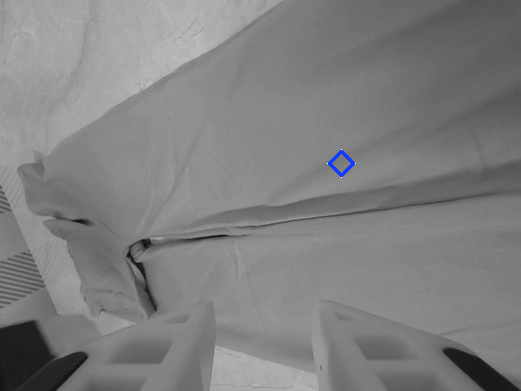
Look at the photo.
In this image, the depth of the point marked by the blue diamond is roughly 160 mm.
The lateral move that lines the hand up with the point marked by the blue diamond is 41 mm right.
